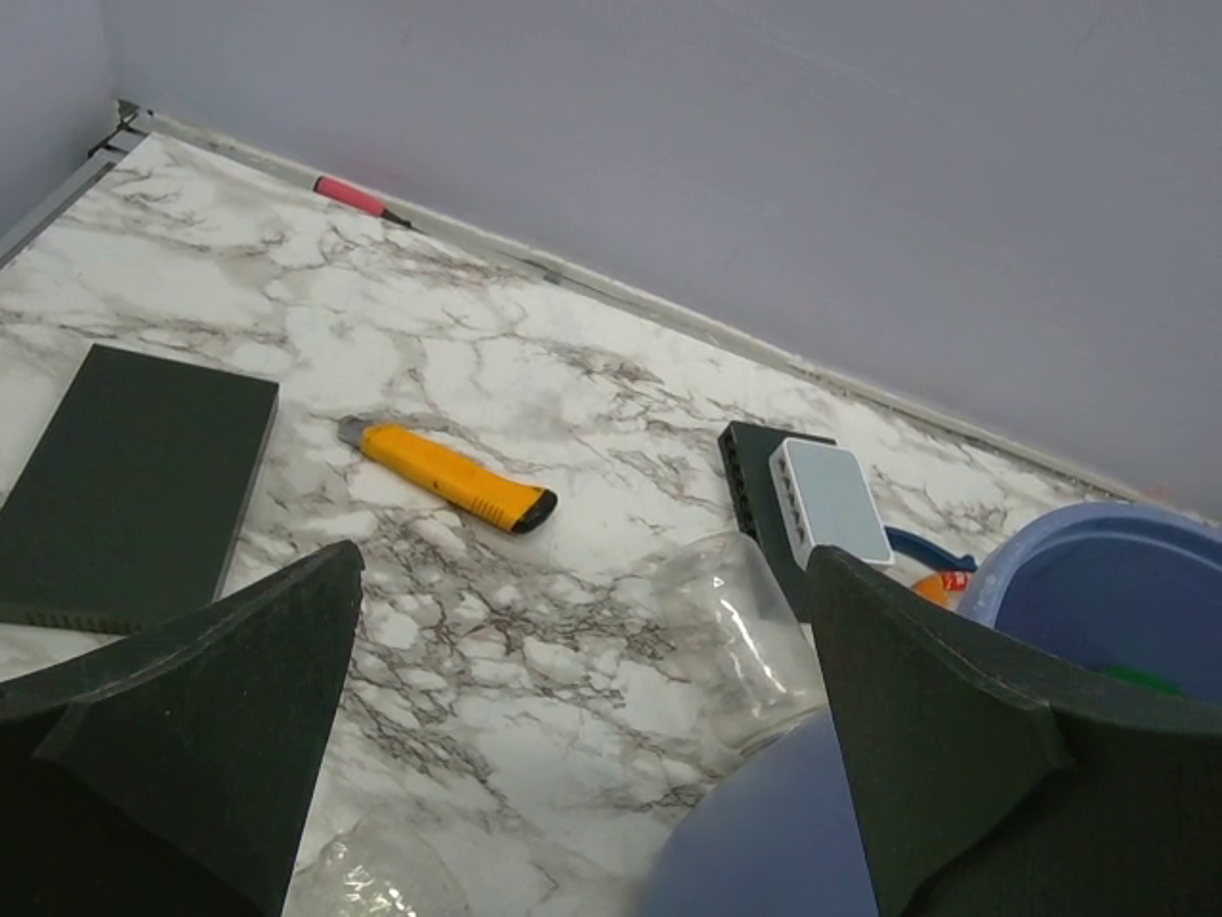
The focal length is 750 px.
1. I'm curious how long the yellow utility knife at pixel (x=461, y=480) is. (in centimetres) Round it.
14 cm
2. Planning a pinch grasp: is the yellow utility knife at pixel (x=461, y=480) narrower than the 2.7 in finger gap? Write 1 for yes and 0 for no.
1
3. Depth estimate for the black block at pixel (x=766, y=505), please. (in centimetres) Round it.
54 cm
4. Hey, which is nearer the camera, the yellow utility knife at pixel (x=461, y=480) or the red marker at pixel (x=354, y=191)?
the yellow utility knife
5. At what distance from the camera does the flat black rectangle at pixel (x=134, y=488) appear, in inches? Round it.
15 in
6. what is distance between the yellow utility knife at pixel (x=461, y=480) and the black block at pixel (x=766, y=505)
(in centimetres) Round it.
22 cm
